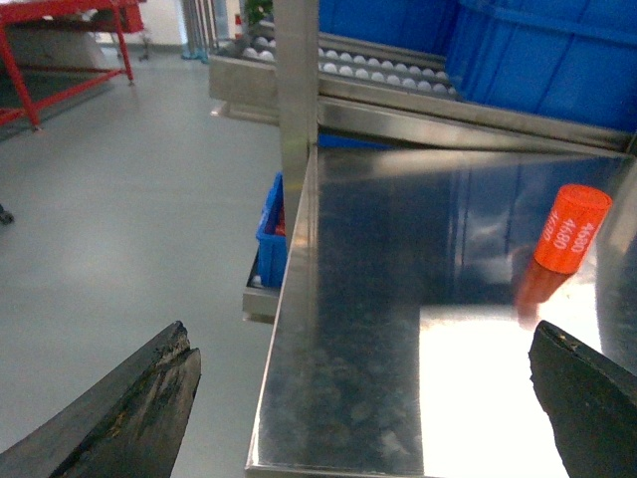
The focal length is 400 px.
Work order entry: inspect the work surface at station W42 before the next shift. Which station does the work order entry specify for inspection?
Station W42

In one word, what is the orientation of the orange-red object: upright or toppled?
Upright

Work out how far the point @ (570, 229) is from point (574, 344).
approx 0.362 m

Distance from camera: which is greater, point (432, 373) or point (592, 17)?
Point (592, 17) lies farther out.

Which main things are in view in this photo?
A metal work surface, an orange-red cylinder with printed digits, a vertical metal post, metal rollers, blue containers and a red frame are in view.

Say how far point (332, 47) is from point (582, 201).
Straight line: 0.865 m.

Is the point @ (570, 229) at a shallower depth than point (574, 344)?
No.

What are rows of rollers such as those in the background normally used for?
Moving goods along

